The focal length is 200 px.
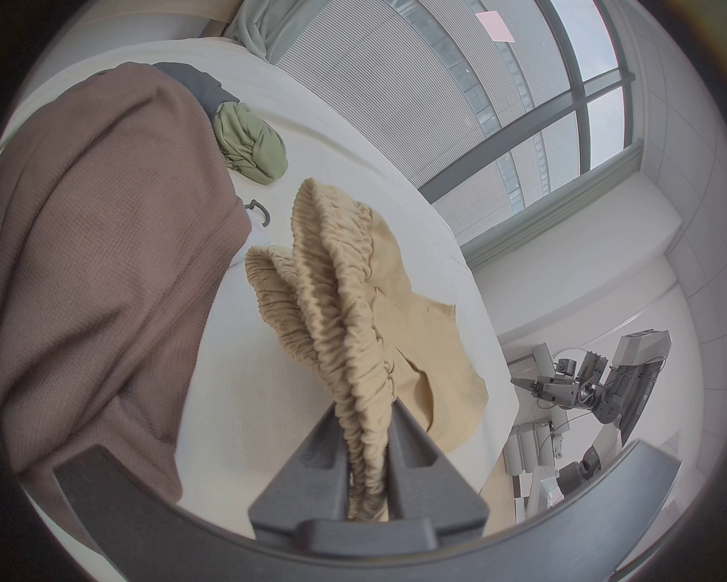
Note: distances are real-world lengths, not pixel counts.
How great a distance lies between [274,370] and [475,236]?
6.780 feet

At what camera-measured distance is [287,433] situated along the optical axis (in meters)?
0.118

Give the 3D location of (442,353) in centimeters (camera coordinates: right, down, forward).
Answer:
(14.2, 11.2, 33.0)

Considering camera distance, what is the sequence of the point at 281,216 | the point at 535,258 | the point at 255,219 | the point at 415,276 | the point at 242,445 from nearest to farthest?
1. the point at 242,445
2. the point at 255,219
3. the point at 281,216
4. the point at 415,276
5. the point at 535,258

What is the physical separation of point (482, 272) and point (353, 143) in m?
1.932

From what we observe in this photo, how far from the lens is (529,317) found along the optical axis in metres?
1.543

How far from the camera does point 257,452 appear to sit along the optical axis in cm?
9.7

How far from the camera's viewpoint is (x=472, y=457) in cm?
27.5

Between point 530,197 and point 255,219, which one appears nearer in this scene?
point 255,219

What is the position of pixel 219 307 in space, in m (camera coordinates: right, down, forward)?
(-0.107, 0.012, 0.126)

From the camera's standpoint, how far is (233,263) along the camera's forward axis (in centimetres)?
14.5

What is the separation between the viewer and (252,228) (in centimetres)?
17.2

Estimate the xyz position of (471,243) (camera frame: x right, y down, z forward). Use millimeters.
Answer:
(1034, -460, 1709)

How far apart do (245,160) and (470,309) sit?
80.0cm

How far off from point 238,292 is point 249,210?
0.094 meters

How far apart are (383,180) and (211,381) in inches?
27.04

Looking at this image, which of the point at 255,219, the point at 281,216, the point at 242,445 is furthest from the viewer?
the point at 281,216

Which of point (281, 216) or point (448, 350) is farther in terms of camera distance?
point (448, 350)

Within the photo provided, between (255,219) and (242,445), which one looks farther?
(255,219)

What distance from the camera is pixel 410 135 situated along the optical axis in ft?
3.411

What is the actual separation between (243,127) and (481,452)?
2.253 feet

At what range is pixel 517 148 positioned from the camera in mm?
996

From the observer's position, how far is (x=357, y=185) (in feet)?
1.347
